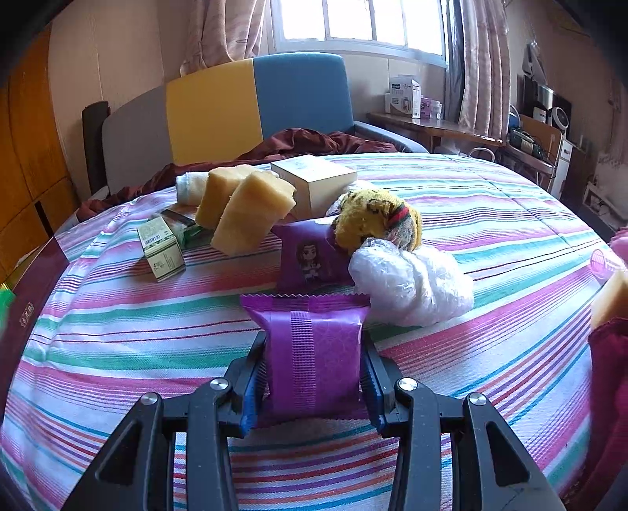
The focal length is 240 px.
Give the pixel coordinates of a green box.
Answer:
(161,248)

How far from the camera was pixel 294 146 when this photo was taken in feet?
1.810

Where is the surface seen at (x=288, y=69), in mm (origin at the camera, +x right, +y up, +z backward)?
(-96, 808, -691)

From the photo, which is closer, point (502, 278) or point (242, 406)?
point (242, 406)

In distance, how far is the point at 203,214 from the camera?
20.0 cm

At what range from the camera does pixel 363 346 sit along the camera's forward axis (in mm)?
100

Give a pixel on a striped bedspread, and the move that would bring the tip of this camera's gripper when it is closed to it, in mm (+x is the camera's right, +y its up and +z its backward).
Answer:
[490,236], offset (186, 77, -72)

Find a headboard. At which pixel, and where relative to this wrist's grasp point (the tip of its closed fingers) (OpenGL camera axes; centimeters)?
[219,106], offset (-35.6, 68.1, -58.2)

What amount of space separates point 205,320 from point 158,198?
1.031 feet

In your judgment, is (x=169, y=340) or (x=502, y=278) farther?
(x=502, y=278)

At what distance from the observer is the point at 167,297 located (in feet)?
0.529

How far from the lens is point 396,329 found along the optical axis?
131mm

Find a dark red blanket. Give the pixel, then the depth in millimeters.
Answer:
(306, 142), 563 millimeters

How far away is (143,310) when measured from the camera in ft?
0.496

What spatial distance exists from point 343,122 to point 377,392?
1.006m

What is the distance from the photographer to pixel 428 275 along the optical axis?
11.0cm

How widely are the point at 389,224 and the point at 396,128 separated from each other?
0.963 m

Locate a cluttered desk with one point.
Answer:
[431,122]

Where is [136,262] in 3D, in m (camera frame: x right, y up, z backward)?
(-0.181, 0.013, -0.200)

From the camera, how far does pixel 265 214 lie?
158 mm

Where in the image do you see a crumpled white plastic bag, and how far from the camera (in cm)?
[408, 283], 10.6 cm

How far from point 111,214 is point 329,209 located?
0.451 meters

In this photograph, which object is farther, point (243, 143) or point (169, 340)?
point (243, 143)
